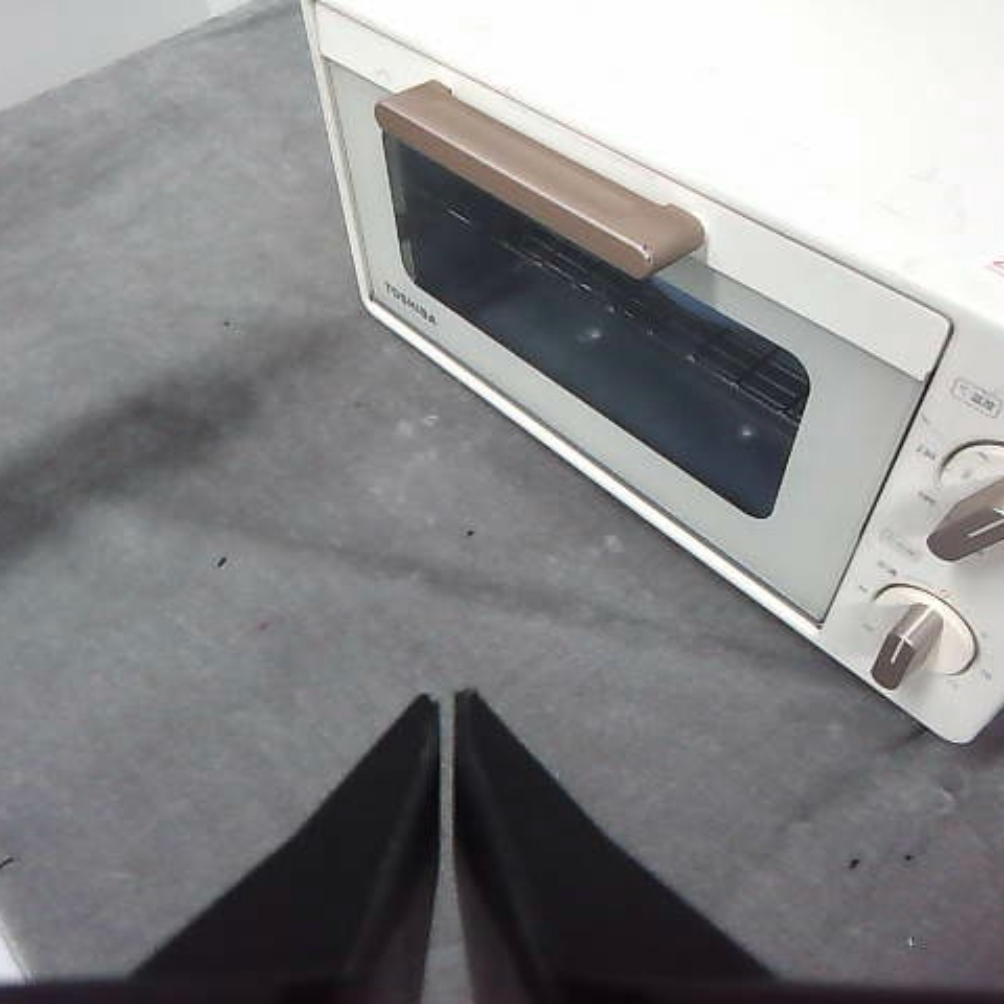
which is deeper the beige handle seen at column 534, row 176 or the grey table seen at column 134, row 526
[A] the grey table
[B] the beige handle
A

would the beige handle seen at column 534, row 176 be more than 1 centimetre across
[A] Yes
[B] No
A

